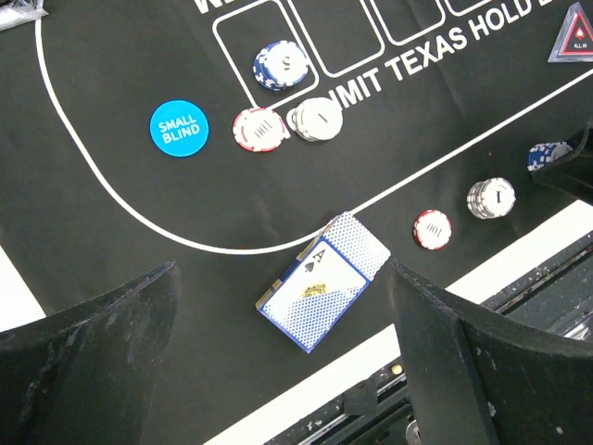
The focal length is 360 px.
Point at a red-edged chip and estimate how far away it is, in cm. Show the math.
Location: (433, 229)
Opposite edges: (424, 246), (441, 212)
Span in pixels = sqrt((441 - 424)^2 + (246 - 212)^2) = 38 px
Actual span ≈ 4.0 cm
Distance = focal length * actual span / span in pixels = 360 * 4.0 / 38 = 37.9 cm
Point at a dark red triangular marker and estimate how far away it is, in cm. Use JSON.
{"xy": [573, 46], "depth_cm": 40.6}
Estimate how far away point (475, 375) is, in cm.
8.1
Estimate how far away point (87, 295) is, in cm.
31.5
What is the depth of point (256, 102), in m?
0.34
